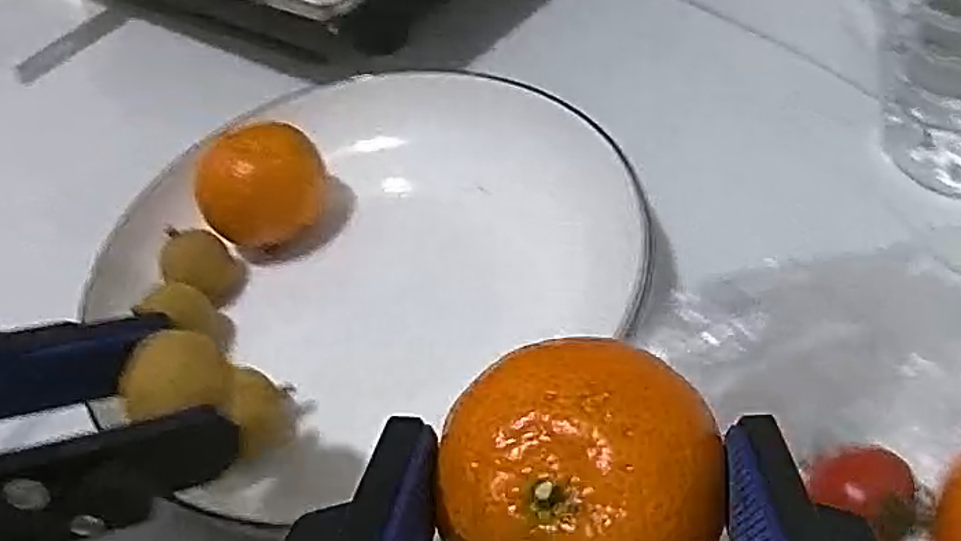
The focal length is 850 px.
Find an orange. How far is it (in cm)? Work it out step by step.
Location: (578, 459)
Endpoints: (437, 486), (724, 486)
Size in pixels = 724 - 437 = 287 px
Physical size ≈ 3.9 cm
Distance from the camera = focal length * physical size / size in pixels = 850 * 3.9 / 287 = 11.6 cm
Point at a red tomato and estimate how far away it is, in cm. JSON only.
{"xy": [861, 478], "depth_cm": 18.0}
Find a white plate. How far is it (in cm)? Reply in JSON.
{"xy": [494, 224], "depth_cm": 27.8}
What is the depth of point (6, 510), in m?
0.112
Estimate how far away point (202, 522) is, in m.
0.211
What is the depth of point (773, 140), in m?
0.308
